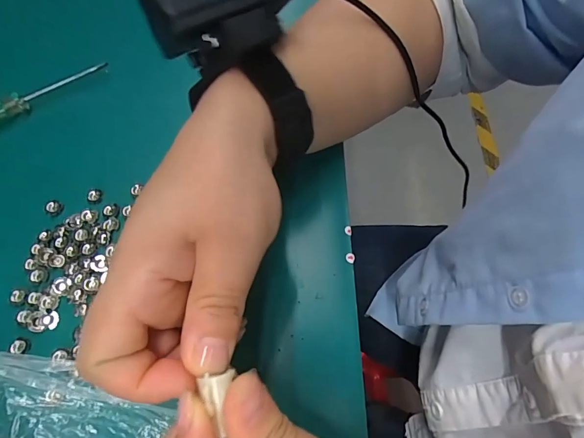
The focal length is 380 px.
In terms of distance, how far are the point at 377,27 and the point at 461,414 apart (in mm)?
246

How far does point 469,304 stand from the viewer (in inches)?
8.78

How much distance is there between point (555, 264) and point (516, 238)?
0.083 ft

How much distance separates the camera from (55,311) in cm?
21.0

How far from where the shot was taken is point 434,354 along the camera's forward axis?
278 millimetres

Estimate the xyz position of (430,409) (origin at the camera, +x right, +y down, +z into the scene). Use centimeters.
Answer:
(9.8, 13.4, 26.4)

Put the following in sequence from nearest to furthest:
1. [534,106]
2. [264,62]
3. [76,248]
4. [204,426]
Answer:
1. [204,426]
2. [264,62]
3. [76,248]
4. [534,106]

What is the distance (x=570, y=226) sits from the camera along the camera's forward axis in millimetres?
166

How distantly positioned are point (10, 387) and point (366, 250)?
0.363 m

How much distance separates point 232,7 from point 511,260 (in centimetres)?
18.4

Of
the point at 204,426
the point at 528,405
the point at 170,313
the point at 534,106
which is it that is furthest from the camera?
the point at 534,106

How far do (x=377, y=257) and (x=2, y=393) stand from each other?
1.181ft

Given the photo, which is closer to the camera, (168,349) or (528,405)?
(168,349)

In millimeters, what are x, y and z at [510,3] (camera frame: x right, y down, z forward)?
(125, -123, 214)

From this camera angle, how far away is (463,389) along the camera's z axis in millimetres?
244

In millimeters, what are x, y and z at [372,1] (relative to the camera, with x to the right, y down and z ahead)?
(54, -145, 251)

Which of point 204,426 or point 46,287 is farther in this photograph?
point 46,287

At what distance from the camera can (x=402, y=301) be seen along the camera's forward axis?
302 millimetres

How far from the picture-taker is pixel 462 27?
24.6 cm

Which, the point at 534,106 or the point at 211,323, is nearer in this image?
the point at 211,323

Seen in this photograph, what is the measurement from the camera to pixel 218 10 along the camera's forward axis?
6.33 inches

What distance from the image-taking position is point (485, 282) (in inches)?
8.36

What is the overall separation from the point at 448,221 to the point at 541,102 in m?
0.211
